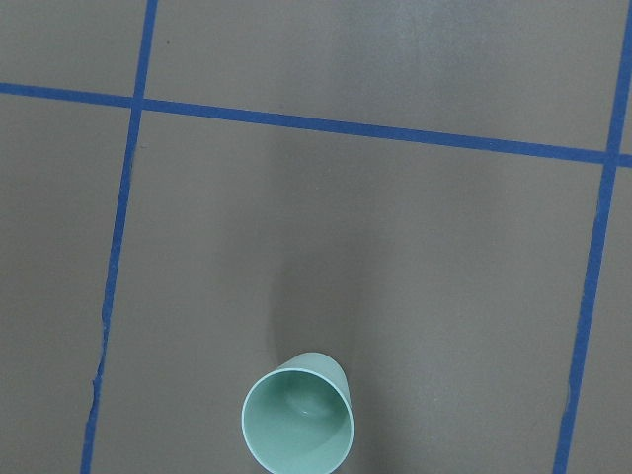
[request] Which is further off, the spot at pixel (x=34, y=100) or the spot at pixel (x=558, y=188)?
[reply] spot at pixel (x=34, y=100)
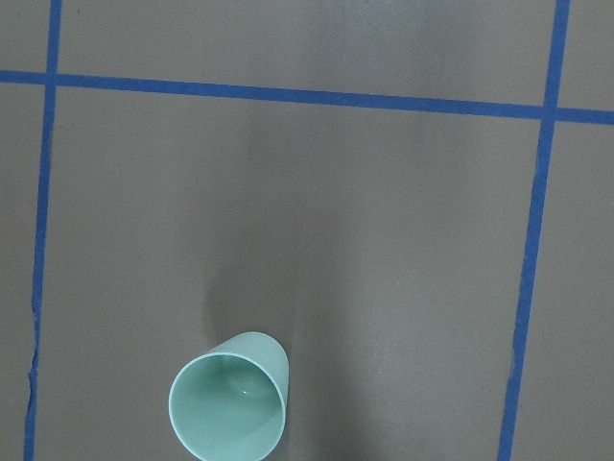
[request] Which is further off, the spot at pixel (x=341, y=334) or the spot at pixel (x=183, y=434)?
[reply] spot at pixel (x=341, y=334)
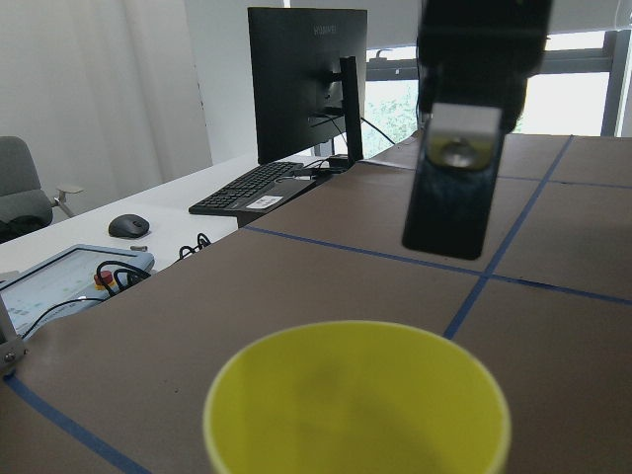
[request] Which is further off, the spot at pixel (x=297, y=359) or the spot at pixel (x=275, y=179)?
[reply] spot at pixel (x=275, y=179)
